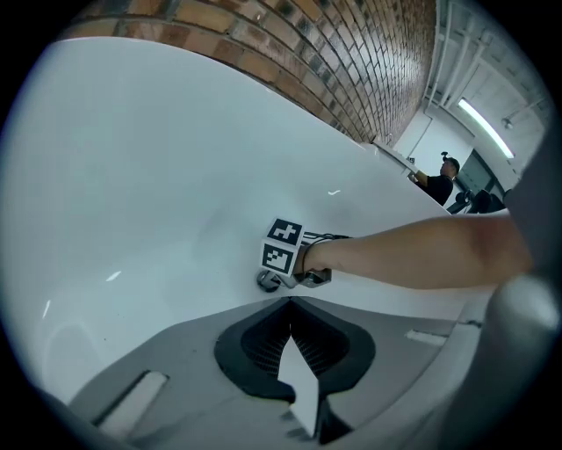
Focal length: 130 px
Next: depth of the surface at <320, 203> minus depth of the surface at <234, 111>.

roughly 212 mm

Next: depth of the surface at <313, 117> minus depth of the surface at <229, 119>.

roughly 89 mm

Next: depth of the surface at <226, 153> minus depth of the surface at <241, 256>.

roughly -118 mm

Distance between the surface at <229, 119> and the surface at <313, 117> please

roughly 223 mm

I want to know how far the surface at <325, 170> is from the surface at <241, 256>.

roughly 355 mm

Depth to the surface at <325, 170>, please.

roughly 372 mm

